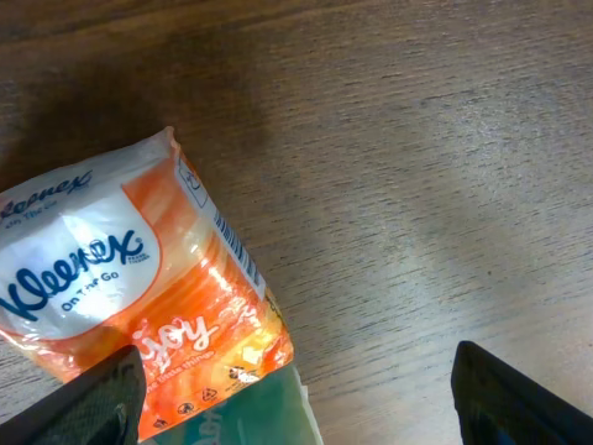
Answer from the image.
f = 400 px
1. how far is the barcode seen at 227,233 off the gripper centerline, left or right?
Left by 17 mm
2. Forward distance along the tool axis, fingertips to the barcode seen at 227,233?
15 mm
